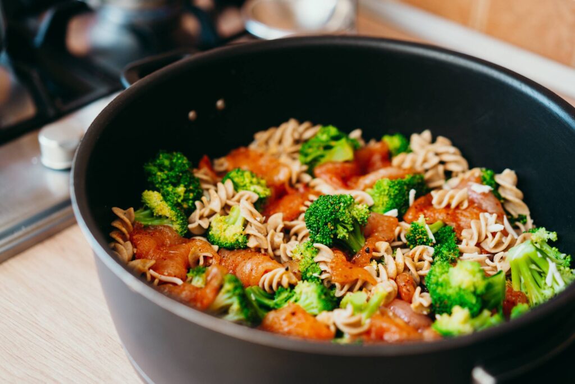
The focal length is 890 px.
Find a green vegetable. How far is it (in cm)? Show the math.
Position in the image: (464, 288)
Opposite edges: (425, 283), (504, 292)
Apparent span = √((504 - 425)² + (292 - 283)²) = 80 px
Physical span ≈ 3.8 cm
Depth = focal length · physical span / apparent span = 890 · 3.8 / 80 = 42.3 cm
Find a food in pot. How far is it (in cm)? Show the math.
Position in the image: (342, 236)
Opposite edges: (118, 219), (570, 257)
Apparent span = √((570 - 118)² + (257 - 219)²) = 454 px
Physical span ≈ 24.9 cm
Depth = focal length · physical span / apparent span = 890 · 24.9 / 454 = 48.8 cm
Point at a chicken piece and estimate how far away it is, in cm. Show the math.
Position in the image: (443, 213)
Opposite edges: (407, 209), (478, 218)
Apparent span = √((478 - 407)² + (218 - 209)²) = 72 px
Physical span ≈ 4.1 cm
Depth = focal length · physical span / apparent span = 890 · 4.1 / 72 = 50.7 cm
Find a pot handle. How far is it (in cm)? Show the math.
Position in the image: (151, 65)
Opposite edges: (120, 78), (195, 49)
Apparent span = √((195 - 120)² + (78 - 49)²) = 80 px
Physical span ≈ 4.8 cm
Depth = focal length · physical span / apparent span = 890 · 4.8 / 80 = 53.4 cm
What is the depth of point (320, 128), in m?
0.56
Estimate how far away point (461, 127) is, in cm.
54.6
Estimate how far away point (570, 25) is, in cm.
61.9
